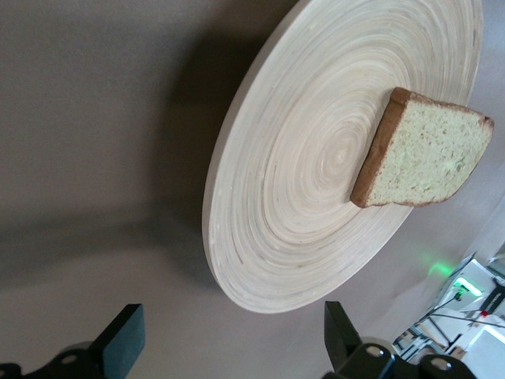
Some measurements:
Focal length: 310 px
Query: Please determine the vector pointing from the gripper's fingertips to the bread, with components in centimeters along the camera axes (x right, y down, z forward).
Result: [17.9, -11.1, 12.7]
